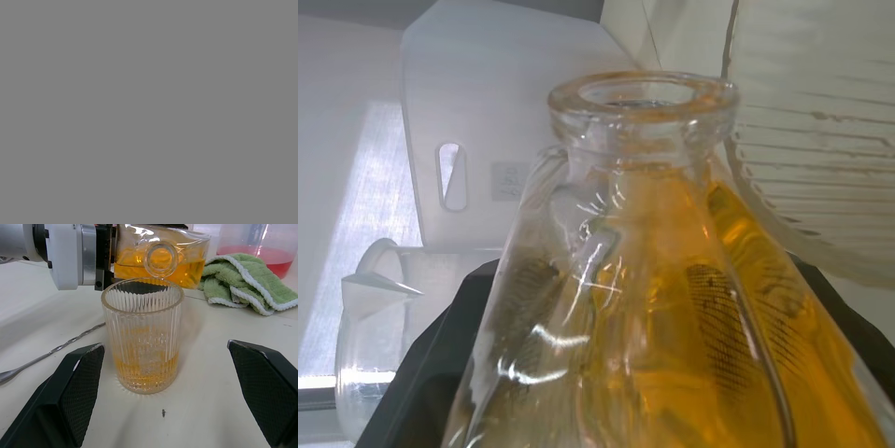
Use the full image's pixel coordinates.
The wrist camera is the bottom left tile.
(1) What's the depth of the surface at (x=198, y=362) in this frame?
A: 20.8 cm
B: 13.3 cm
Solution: A
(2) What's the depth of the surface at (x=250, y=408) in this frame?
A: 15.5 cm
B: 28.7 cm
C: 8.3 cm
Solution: C
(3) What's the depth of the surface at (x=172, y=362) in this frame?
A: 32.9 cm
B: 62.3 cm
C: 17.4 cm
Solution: C
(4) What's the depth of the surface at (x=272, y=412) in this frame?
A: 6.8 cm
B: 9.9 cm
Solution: A
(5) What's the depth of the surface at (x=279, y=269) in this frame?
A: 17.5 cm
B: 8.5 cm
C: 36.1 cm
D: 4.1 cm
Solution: C
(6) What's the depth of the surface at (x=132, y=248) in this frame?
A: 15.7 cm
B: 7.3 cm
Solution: A
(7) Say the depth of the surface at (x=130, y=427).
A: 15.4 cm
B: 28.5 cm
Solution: A
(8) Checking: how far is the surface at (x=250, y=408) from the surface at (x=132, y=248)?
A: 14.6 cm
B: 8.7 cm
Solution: A
